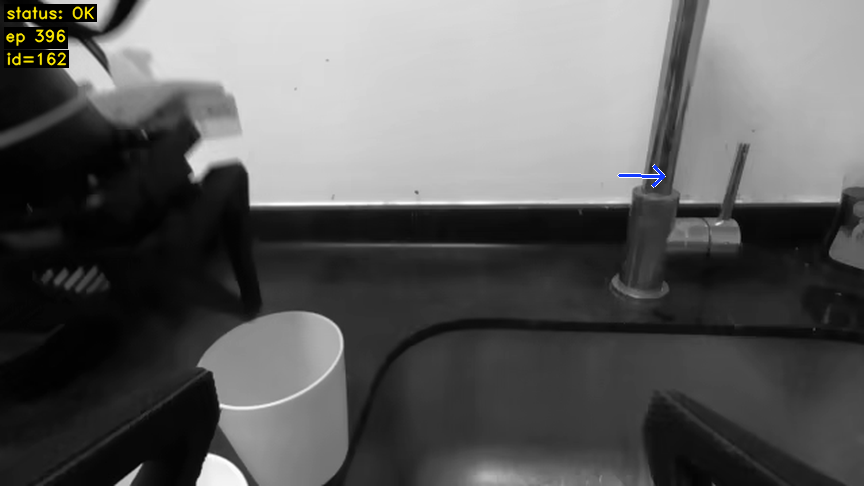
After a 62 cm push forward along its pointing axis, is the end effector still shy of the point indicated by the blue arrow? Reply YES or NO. NO.
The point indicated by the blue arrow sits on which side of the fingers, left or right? Right.
